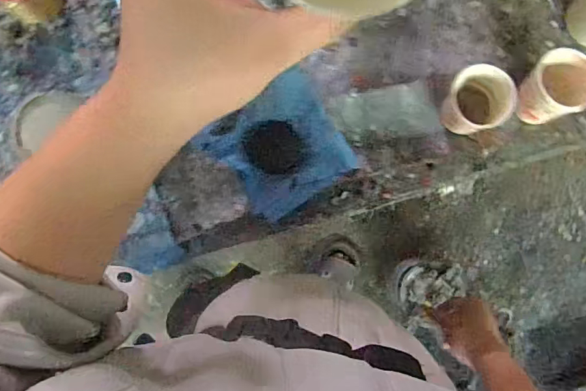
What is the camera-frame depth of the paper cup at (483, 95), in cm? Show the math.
Edges: (442, 102), (517, 102)
Actual size parallel to the image plane ≈ 9.0 cm
Size in pixels = 517 - 442 = 75 px
Focal length ≈ 470 px
Depth = focal length * actual size / size in pixels = 470 * 9.0 / 75 = 56.4 cm
